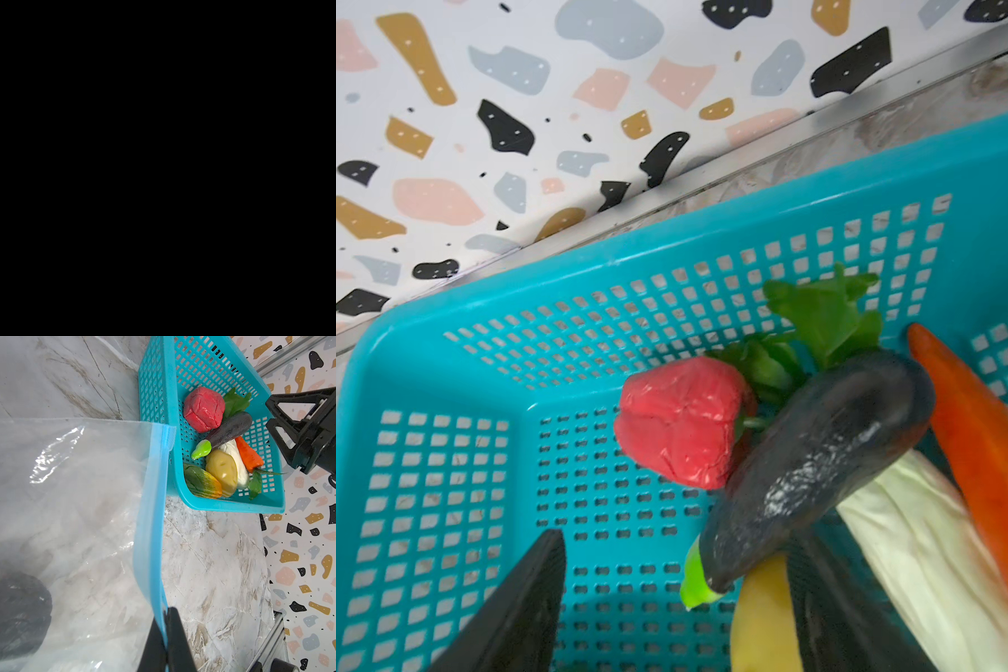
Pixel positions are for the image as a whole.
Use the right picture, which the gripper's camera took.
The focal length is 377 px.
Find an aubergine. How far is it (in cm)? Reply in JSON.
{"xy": [816, 461], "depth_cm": 13.7}
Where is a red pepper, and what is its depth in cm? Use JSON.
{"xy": [680, 421], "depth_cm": 18.4}
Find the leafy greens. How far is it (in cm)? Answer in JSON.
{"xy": [823, 313], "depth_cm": 17.2}
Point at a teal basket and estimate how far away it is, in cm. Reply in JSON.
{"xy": [425, 348], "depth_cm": 21.6}
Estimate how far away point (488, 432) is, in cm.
25.7
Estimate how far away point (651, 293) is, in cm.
18.4
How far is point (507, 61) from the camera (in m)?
0.23
